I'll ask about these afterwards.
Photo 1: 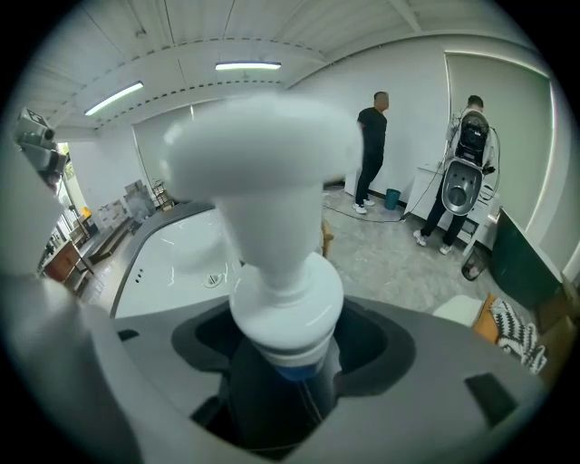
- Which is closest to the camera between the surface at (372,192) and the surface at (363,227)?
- The surface at (363,227).
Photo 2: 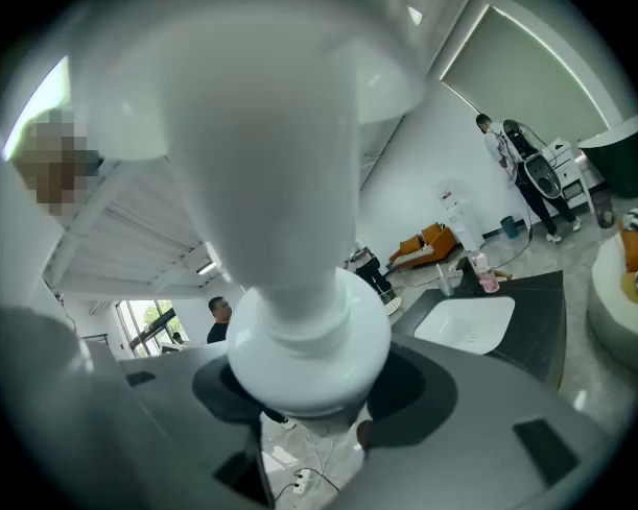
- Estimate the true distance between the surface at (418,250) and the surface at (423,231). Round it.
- About 0.4 meters.
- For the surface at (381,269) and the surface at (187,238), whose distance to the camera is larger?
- The surface at (381,269).
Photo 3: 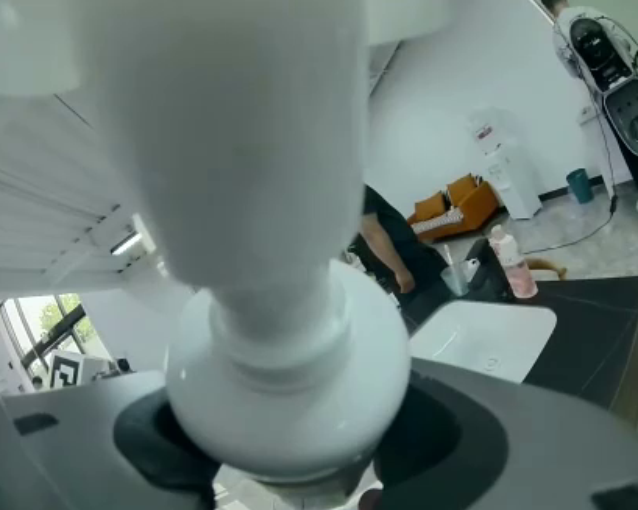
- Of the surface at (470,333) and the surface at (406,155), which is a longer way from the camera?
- The surface at (406,155).
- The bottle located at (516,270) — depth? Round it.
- About 0.5 meters.
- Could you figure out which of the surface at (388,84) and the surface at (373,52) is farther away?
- The surface at (388,84).
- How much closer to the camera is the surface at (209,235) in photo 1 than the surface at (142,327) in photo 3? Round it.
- 3.3 meters.
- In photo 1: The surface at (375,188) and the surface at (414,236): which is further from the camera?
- The surface at (375,188).
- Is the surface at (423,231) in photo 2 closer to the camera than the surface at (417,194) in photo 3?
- Yes.
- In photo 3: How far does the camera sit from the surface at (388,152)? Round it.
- About 4.0 meters.
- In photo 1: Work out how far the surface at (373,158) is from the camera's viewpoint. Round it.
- About 1.5 meters.
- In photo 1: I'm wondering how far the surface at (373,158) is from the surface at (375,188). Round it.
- About 0.9 meters.
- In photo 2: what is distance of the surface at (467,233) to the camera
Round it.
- About 2.0 meters.
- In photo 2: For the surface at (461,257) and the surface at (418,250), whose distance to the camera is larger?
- The surface at (418,250).
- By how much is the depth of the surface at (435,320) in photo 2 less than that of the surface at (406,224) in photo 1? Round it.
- 0.8 meters.
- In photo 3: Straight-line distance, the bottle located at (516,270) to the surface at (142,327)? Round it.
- About 5.3 meters.
